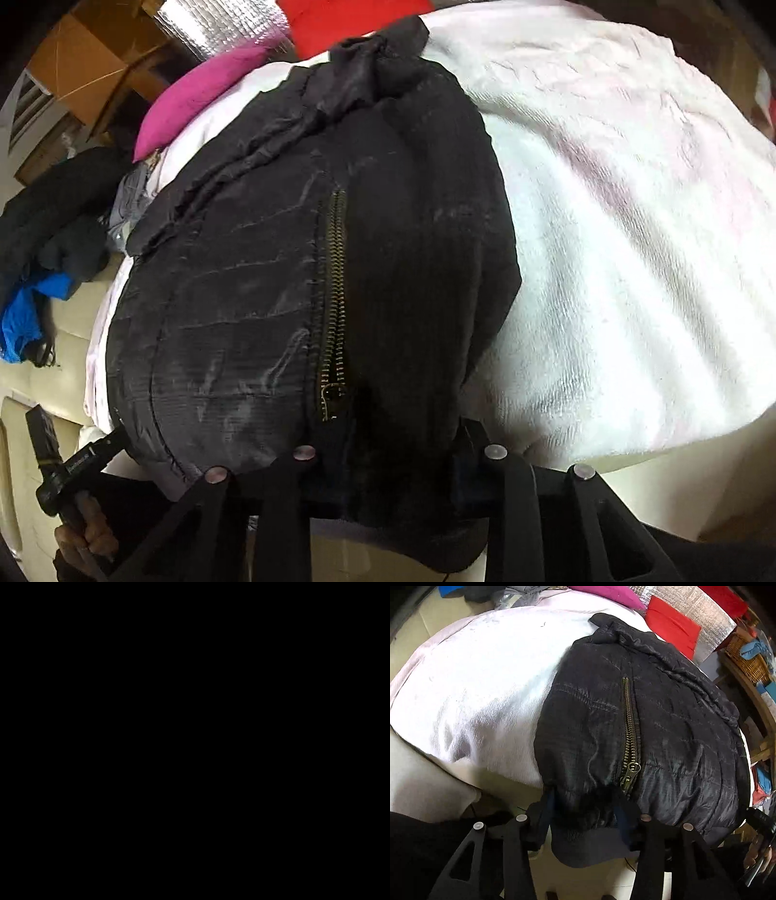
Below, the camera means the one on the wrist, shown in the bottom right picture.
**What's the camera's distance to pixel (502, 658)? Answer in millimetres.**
I'd say 146 mm.

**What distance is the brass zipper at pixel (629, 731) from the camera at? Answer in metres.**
About 0.116 m.

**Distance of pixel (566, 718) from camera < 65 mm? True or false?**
False

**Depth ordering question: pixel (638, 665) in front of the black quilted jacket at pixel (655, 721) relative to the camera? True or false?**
False

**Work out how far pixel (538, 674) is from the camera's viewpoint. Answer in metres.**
Pixel (538, 674) sits about 0.148 m away.

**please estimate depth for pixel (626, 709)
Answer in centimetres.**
It's about 12.5 cm away.

